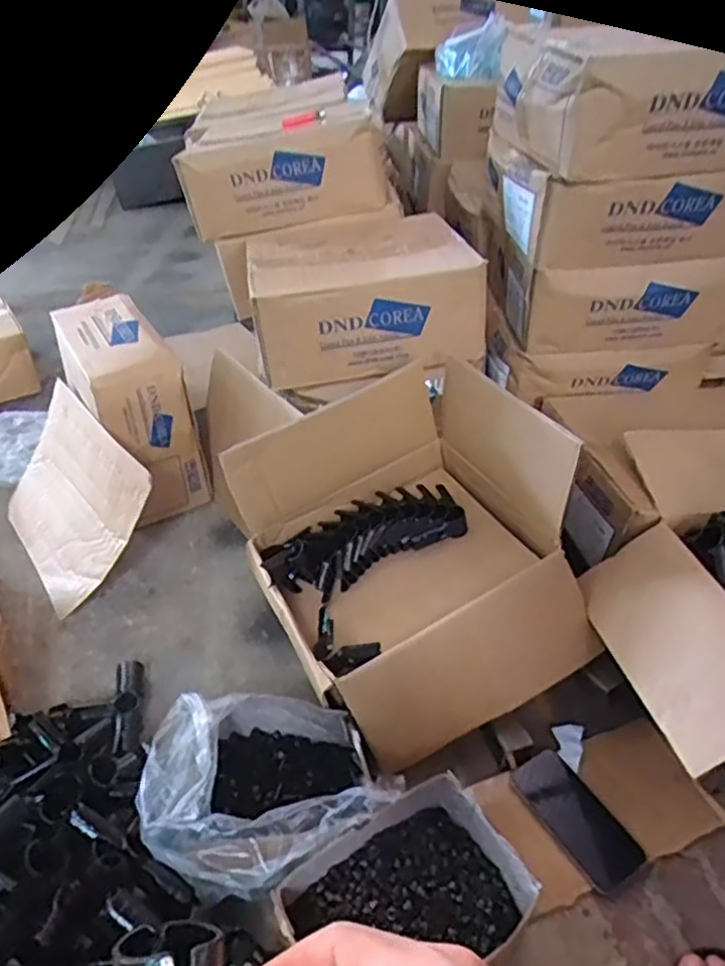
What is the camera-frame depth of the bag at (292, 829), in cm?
70.7
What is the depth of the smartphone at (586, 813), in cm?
73.8
